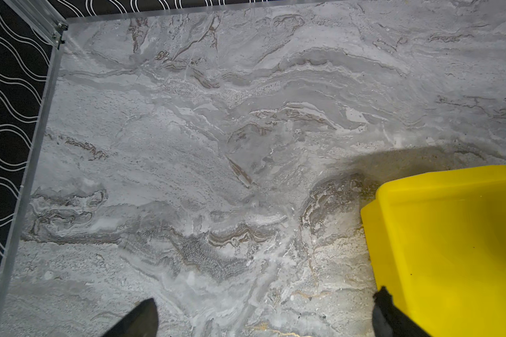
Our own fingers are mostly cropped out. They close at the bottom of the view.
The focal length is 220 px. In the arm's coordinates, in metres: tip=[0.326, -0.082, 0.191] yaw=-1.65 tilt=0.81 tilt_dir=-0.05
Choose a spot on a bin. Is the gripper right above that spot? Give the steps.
Bin: pixel (469, 178)
Going straight down, the gripper lands at: (271, 289)
Gap right in the picture ≈ 0.201 m
Gap up in the picture ≈ 0.102 m
Picture right, in the arm's axes = (cos(yaw), sin(yaw)) = (cos(-1.65), sin(-1.65)) = (-0.079, -0.997)
Picture up, in the arm's axes = (-sin(yaw), cos(yaw)) = (0.997, -0.079)
Move = gap right × picture right + gap up × picture up = 0.201 × (-0.079, -0.997) + 0.102 × (0.997, -0.079) = (0.086, -0.208) m
Target = tip + move = (0.326, -0.082) + (0.086, -0.208) = (0.412, -0.290) m
Distance to move = √(0.086² + (-0.208)²) = 0.225 m
Lined up (within 0.02 m)? 0.225 ≥ 0.02, so no
